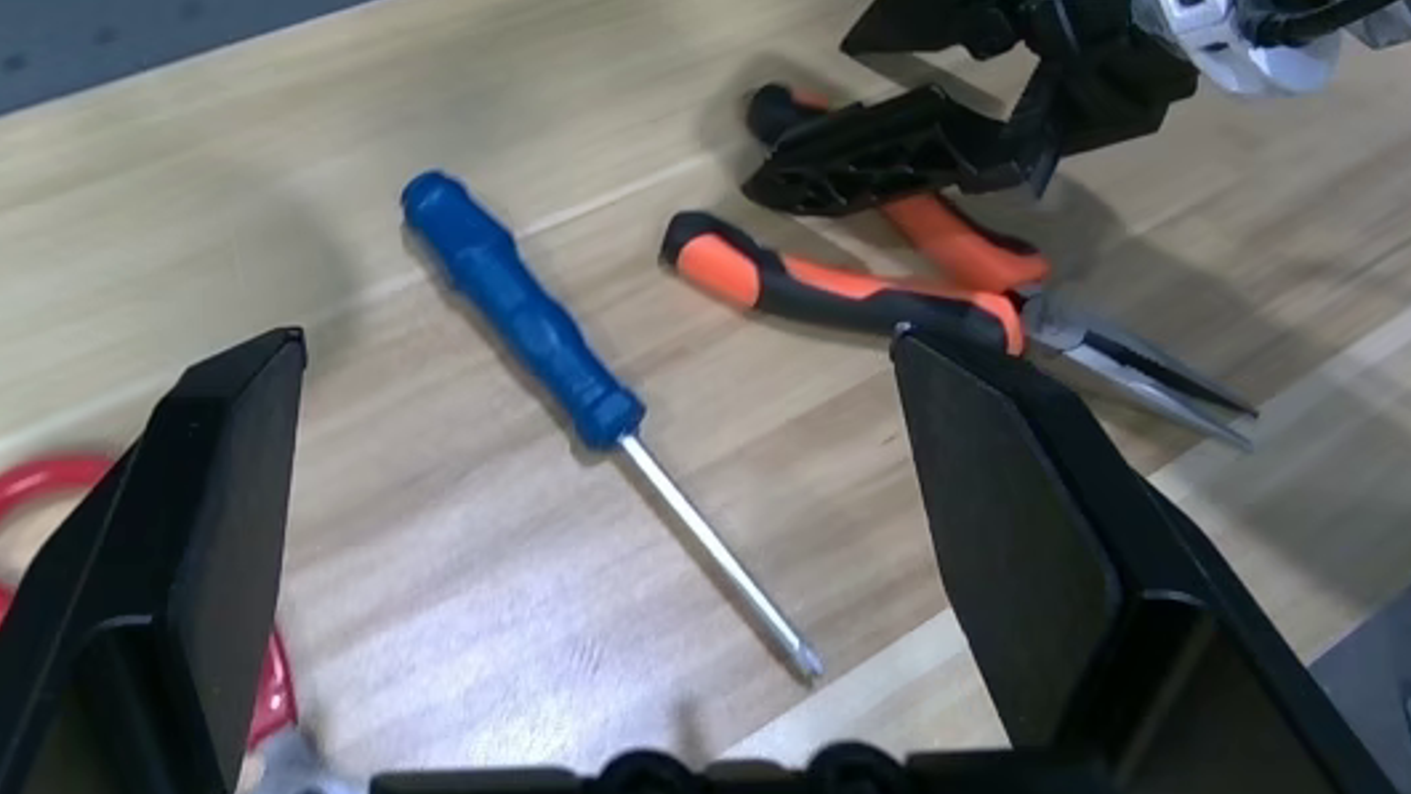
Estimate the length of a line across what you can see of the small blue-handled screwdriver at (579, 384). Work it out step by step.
True span ≈ 15.7 cm
Opposite edges: (418, 179), (811, 680)
Apparent span = sqrt((811 - 418)^2 + (680 - 179)^2) = 637 px
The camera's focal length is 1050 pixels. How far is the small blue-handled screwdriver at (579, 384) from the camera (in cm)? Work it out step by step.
Depth = focal length * true span / apparent span = 1050 * 15.7 / 637 = 25.9 cm
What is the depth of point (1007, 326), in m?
0.276
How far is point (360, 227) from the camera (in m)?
0.285
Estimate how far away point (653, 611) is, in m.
0.239
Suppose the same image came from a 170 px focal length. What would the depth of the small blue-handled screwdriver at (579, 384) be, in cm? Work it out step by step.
Depth = focal length * true span / apparent span = 170 * 15.7 / 637 = 4.2 cm
